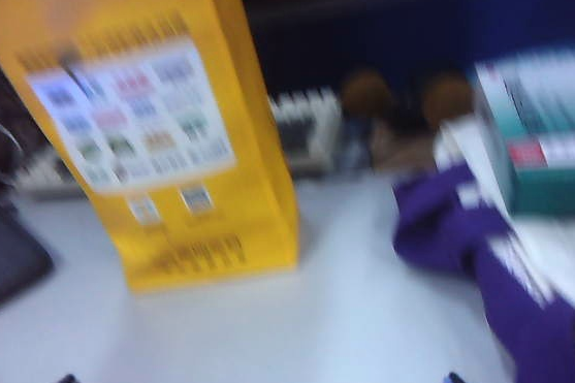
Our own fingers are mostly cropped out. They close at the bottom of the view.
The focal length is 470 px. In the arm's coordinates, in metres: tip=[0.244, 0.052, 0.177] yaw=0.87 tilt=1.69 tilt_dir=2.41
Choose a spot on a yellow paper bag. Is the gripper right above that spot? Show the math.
Yellow paper bag: at (147, 127)
Where the gripper would land: below the picture
Offset right in the picture ~ -0.102 m
Offset up in the picture ~ 0.233 m
Picture right, in the arm's axes = (cos(yaw), sin(yaw)) = (cos(0.87), sin(0.87)) = (0.645, 0.764)
Picture up, in the arm's axes = (-sin(yaw), cos(yaw)) = (-0.764, 0.645)
Move = offset right * picture right + offset up * picture up = -0.102 * (0.645, 0.764) + 0.233 * (-0.764, 0.645) = (-0.244, 0.072) m
Goal = tip + move = (0.244, 0.052) + (-0.244, 0.072) = (0.000, 0.124) m
Distance to move = sqrt((-0.244)**2 + 0.072**2) = 0.254 m
Lined up (within 0.02 m)? 0.254 >= 0.02, so no
